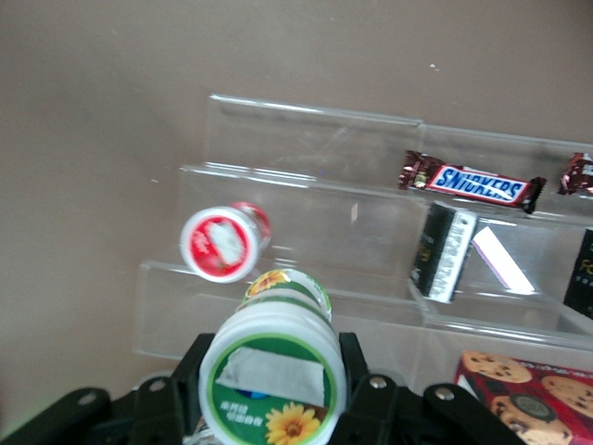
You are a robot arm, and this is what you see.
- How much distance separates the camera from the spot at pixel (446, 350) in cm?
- The distance between the camera and the spot at pixel (446, 350) comes out to 28.0 cm.
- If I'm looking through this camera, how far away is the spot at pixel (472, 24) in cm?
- Measured from the camera, the spot at pixel (472, 24) is 38.6 cm away.
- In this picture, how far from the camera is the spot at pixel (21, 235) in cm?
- As far as I can tell, the spot at pixel (21, 235) is 44.8 cm from the camera.
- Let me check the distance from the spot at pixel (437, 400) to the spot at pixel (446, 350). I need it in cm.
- The estimated distance from the spot at pixel (446, 350) to the spot at pixel (437, 400) is 20.6 cm.
